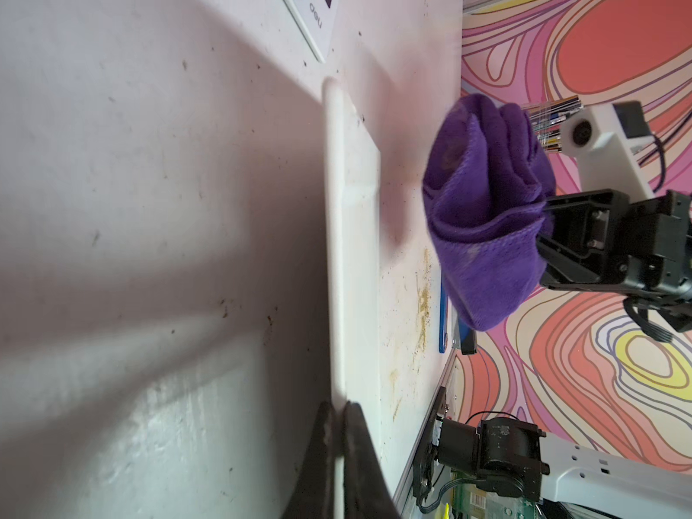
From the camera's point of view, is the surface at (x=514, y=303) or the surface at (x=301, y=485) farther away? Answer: The surface at (x=514, y=303)
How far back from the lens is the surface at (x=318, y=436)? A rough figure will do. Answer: 8cm
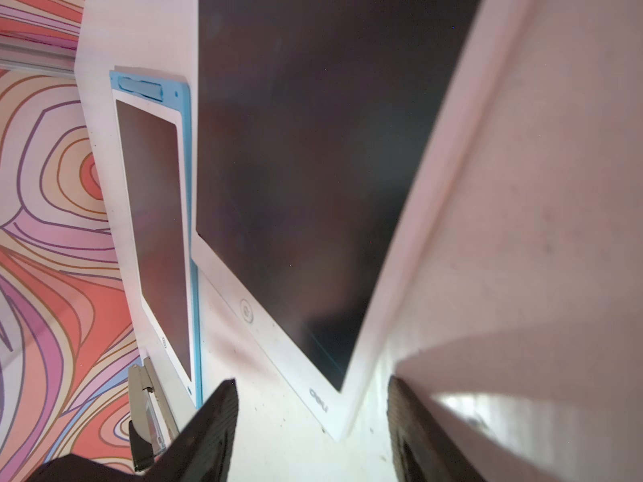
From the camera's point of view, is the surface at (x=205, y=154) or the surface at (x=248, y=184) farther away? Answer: The surface at (x=205, y=154)
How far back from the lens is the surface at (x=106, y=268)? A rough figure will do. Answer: 54cm
